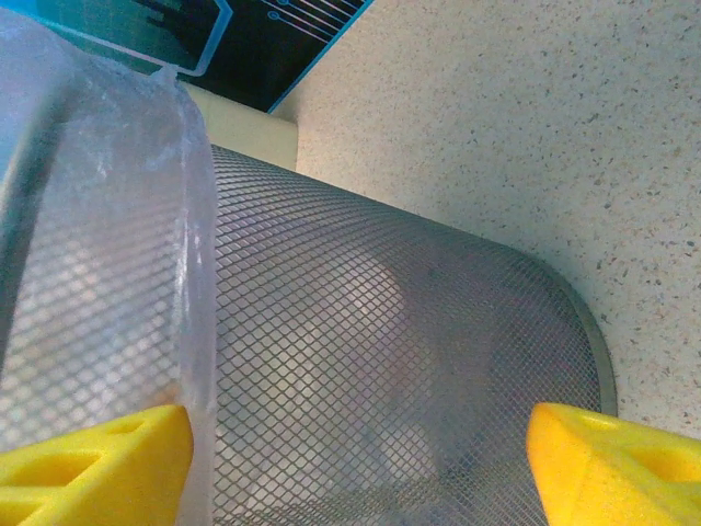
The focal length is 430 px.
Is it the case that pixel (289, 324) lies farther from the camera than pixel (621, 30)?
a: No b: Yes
a
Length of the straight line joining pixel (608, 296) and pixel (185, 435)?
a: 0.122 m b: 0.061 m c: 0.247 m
c
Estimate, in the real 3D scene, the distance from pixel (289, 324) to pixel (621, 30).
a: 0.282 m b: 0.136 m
a
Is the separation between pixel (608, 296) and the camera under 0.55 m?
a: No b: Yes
b
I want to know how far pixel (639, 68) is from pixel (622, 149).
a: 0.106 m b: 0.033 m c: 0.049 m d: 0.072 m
c
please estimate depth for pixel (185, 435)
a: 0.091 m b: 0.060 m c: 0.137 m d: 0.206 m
a
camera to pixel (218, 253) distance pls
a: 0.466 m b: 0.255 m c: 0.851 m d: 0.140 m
d
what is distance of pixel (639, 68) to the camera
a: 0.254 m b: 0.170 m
a
